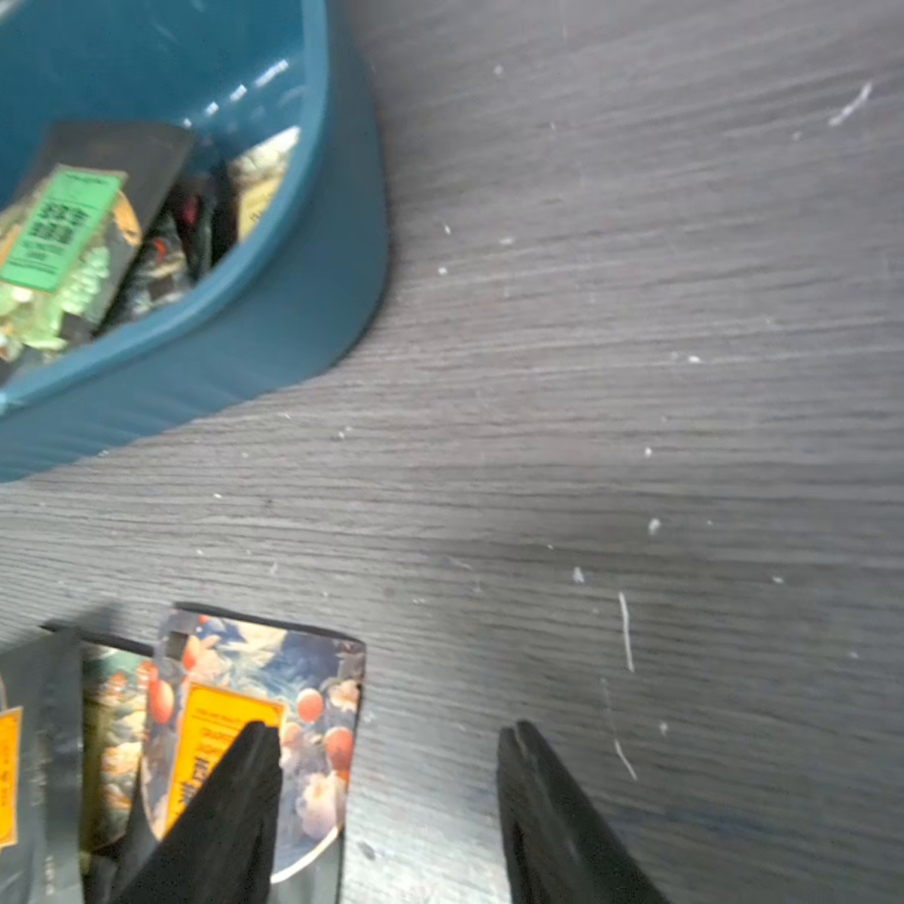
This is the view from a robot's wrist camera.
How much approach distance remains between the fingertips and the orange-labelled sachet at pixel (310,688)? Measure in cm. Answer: Only counting the approach direction, the orange-labelled sachet at pixel (310,688) is forward of the fingertip plane by 4.3 centimetres.
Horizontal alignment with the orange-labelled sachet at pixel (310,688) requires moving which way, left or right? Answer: To bring the tool in line with the orange-labelled sachet at pixel (310,688), nudge it left.
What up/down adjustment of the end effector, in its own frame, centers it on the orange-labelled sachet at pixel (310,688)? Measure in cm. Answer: For the arm to point straight at the orange-labelled sachet at pixel (310,688), its up/down shift in the tool frame is 3.7 centimetres down.
